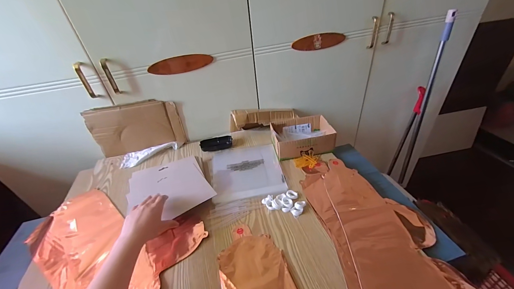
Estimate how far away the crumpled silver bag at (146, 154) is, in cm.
75.3
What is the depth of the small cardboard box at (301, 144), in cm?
71.4
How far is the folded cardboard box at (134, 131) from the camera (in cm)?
74.0
